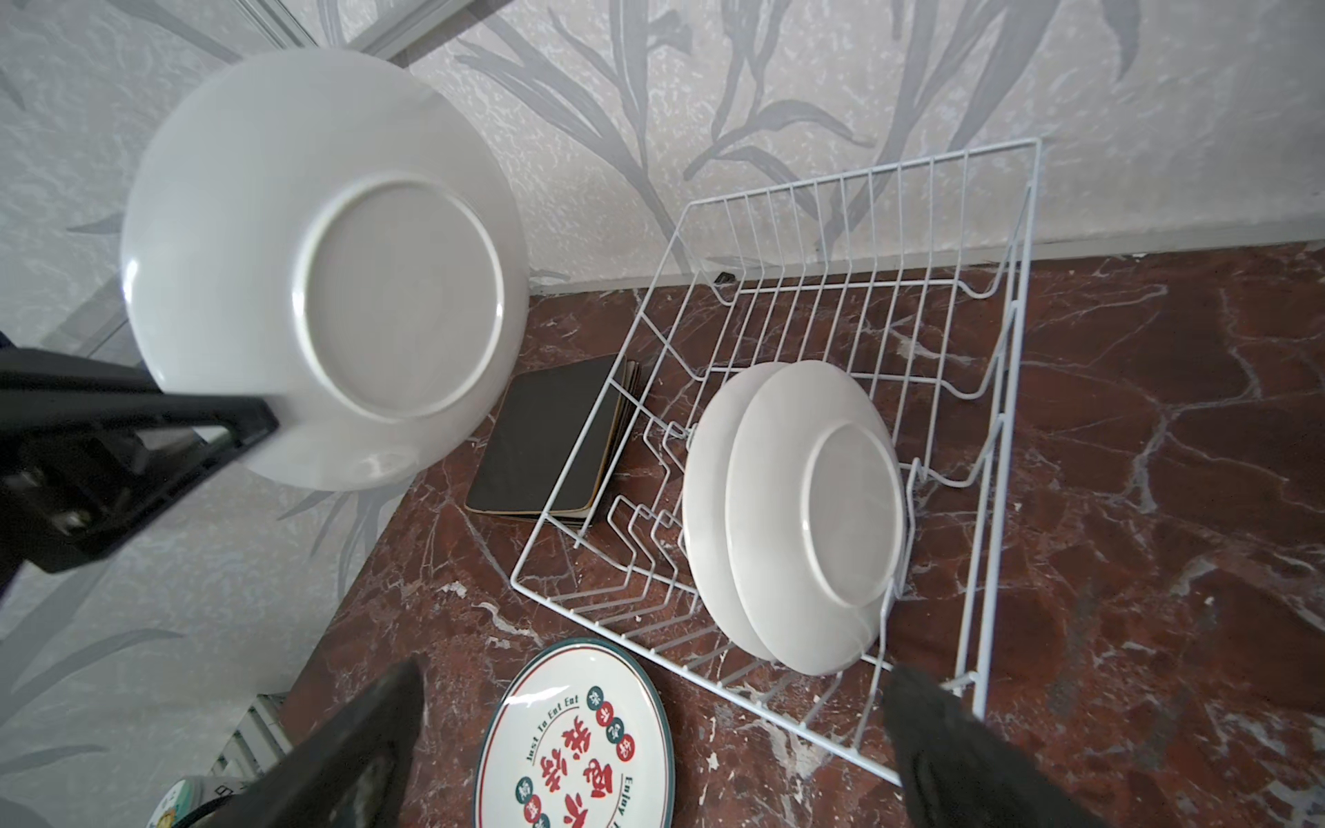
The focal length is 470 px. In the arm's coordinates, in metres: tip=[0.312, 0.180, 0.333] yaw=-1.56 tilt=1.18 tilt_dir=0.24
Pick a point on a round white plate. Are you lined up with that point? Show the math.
Round white plate: pixel (577, 746)
Where the gripper would land, going straight down: (862, 762)
Offset right in the image ≈ -0.234 m
Offset up in the image ≈ 0.017 m
Image right, in the arm's axes = (cos(yaw), sin(yaw)) = (cos(-1.56), sin(-1.56)) = (0.011, -1.000)
Image up, in the arm's axes = (-sin(yaw), cos(yaw)) = (1.000, 0.011)
Move = offset right * image right + offset up * image up = -0.234 * (0.011, -1.000) + 0.017 * (1.000, 0.011) = (0.014, 0.234) m
New position = tip + move = (0.312, 0.180) + (0.014, 0.234) = (0.326, 0.414) m
Length of the move = sqrt(0.014^2 + 0.234^2) = 0.234 m
Lined up (within 0.02 m)? 0.234 >= 0.02, so no
